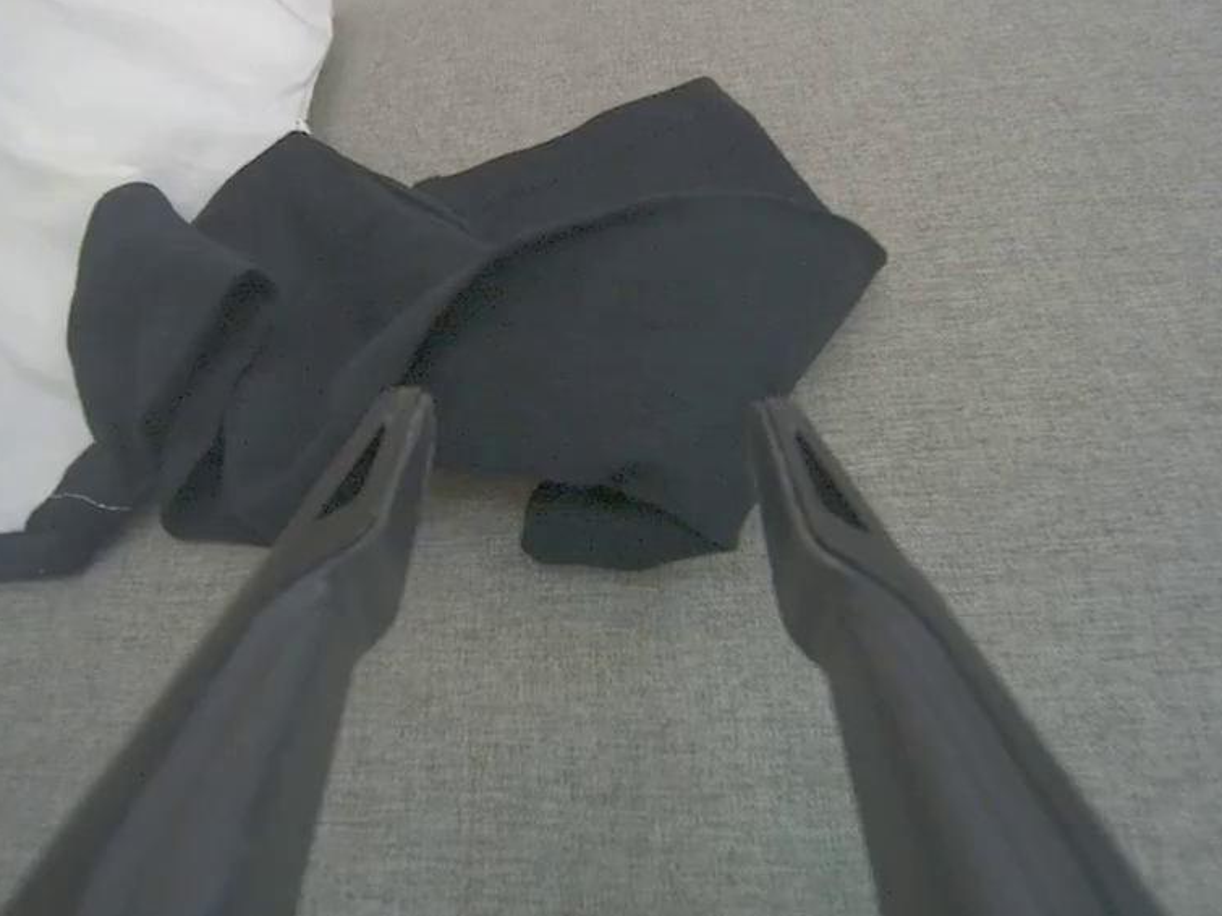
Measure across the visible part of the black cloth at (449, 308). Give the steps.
True size ≈ 18.1 cm
Edges: (77, 283), (830, 335)
Size in pixels = √((830 − 77)² + (335 − 283)²) = 755 px
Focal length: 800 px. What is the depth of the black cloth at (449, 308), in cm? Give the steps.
Depth = focal length × true size ÷ size in pixels = 800 × 18.1 ÷ 755 = 19.2 cm
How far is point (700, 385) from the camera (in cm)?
16.1
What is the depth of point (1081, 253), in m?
0.194
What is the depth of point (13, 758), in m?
0.169
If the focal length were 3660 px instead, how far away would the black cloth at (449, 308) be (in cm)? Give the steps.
Depth = focal length × true size ÷ size in pixels = 3660 × 18.1 ÷ 755 = 87.7 cm
